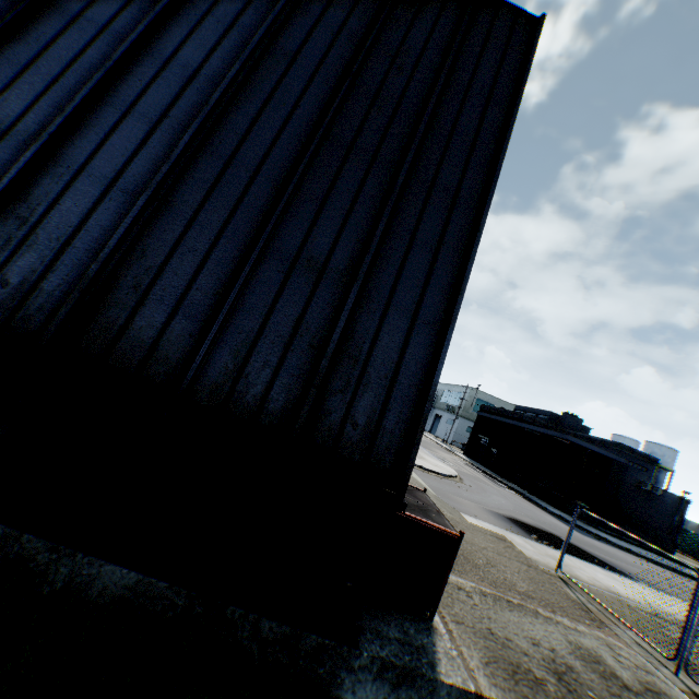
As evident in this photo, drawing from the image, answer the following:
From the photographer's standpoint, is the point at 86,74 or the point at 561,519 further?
the point at 561,519

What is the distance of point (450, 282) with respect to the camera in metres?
5.14

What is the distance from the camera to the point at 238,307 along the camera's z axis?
4445 mm

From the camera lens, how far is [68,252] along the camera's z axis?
423 centimetres

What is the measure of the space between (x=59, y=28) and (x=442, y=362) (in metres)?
7.21

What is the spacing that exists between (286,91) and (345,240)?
2716 mm

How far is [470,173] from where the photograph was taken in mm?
5758

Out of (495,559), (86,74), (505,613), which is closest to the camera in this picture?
(86,74)

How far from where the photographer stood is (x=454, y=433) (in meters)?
56.5

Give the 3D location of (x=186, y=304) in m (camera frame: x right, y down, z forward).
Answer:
(-2.02, -0.56, 4.33)

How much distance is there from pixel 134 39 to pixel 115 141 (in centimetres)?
172

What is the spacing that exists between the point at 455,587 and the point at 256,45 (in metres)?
9.49

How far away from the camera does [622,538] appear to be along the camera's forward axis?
1053 inches

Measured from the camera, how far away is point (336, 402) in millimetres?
4367

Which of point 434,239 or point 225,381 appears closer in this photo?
point 225,381

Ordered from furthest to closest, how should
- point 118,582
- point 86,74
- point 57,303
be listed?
point 86,74 > point 57,303 > point 118,582

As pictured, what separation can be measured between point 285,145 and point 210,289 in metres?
2.55

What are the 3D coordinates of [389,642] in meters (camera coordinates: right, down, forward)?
(0.45, 3.33, 3.97)

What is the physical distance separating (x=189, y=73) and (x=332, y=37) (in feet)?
8.31

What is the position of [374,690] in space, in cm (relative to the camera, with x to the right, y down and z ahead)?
(26, 359, 367)

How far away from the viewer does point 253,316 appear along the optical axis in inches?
175

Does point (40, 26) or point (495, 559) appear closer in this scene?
point (40, 26)

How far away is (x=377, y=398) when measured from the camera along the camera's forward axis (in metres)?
4.48
